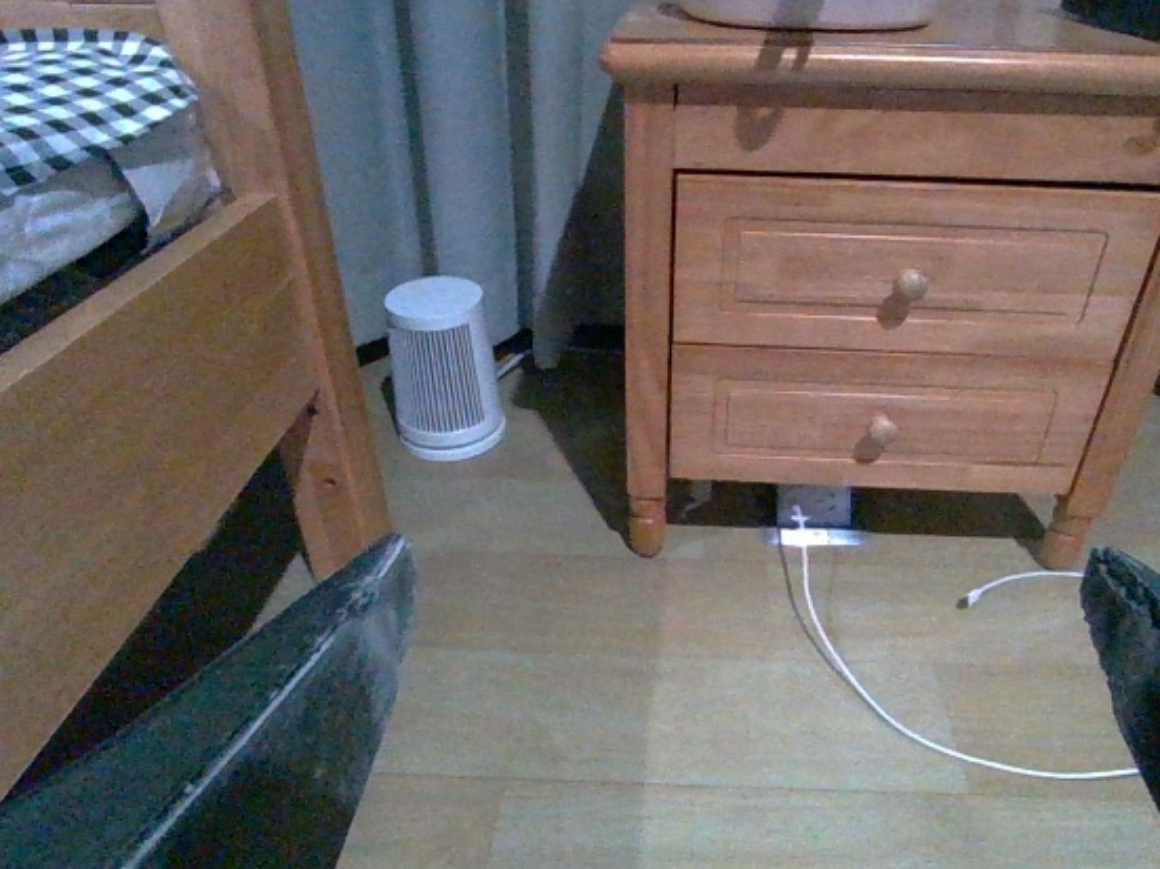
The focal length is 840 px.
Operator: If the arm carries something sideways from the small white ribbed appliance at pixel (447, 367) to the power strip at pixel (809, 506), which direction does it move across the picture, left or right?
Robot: right
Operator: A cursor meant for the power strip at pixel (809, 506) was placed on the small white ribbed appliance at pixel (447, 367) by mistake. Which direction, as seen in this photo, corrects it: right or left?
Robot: right
